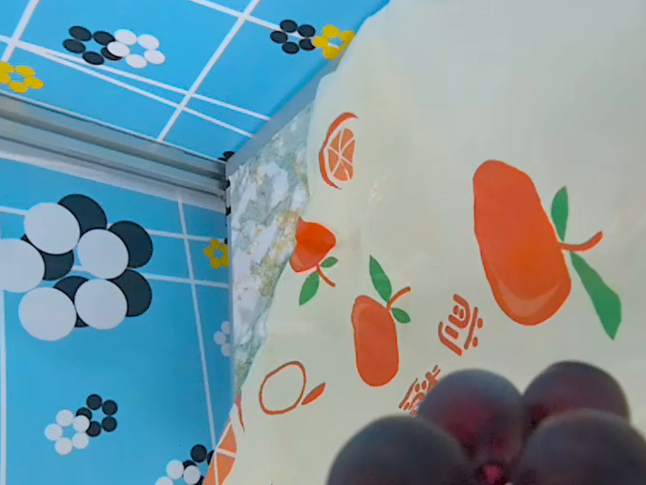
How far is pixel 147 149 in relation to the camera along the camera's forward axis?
27.33 inches

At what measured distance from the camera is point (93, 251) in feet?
2.156

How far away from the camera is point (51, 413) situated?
58.4 cm

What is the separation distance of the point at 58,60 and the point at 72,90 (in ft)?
0.128

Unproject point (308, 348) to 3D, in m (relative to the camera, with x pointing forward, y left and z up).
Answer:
(0.350, 0.005, -0.057)

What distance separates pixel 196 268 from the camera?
2.341 feet

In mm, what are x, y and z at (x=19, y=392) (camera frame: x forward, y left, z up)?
(575, 259, -128)

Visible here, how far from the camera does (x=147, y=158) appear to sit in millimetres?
696

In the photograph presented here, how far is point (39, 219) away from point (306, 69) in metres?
0.281

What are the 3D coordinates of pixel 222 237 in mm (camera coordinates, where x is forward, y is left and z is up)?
(742, 105, -1)

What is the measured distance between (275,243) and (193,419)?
20.9 centimetres

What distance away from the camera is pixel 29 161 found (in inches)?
25.59

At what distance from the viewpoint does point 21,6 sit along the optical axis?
1.763 feet

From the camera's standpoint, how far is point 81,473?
57.8 cm

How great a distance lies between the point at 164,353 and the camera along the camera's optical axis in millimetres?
661
